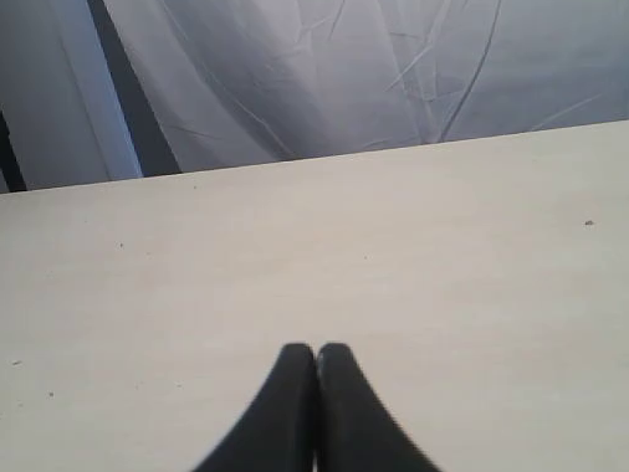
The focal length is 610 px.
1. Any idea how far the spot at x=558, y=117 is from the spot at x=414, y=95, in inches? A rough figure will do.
7 in
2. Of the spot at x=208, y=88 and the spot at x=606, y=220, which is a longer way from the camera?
the spot at x=208, y=88
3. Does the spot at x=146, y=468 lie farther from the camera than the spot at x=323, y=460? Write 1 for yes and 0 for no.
1
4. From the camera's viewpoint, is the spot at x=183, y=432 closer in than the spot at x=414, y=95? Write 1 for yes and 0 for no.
1
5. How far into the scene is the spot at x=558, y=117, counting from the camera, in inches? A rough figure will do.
31 in
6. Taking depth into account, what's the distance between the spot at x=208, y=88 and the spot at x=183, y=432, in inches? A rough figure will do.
23 in
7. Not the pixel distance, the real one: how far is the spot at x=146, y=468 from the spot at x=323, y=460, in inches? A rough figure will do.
11 in
